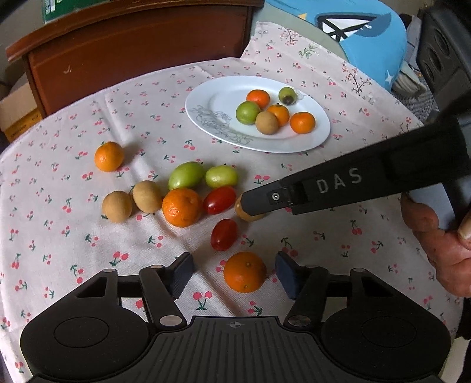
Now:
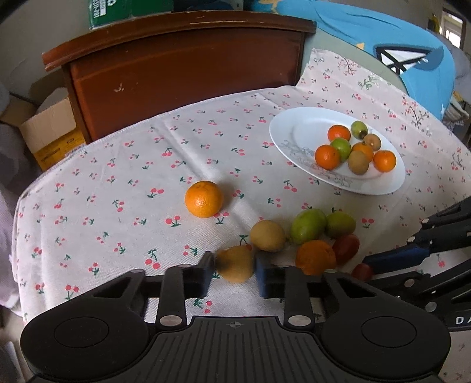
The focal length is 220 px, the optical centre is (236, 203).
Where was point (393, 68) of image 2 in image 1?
[333, 36]
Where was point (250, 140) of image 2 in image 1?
[170, 108]
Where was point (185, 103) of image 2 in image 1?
[127, 78]
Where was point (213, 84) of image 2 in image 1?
[152, 60]
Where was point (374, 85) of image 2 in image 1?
[314, 54]
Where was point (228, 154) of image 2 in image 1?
[146, 120]
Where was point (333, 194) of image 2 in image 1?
[231, 151]
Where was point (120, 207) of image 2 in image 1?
[56, 168]
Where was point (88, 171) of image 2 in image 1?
[40, 142]
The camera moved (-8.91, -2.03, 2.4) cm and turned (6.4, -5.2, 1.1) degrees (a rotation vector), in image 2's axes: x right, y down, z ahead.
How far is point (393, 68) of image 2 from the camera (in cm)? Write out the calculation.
In image 1: (333, 36)
Lens distortion: too large to triangulate
Estimated depth ≈ 25.3 cm
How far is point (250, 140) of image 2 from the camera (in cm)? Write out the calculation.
In image 1: (170, 108)
Lens distortion: too large to triangulate
Estimated depth ≈ 28.1 cm
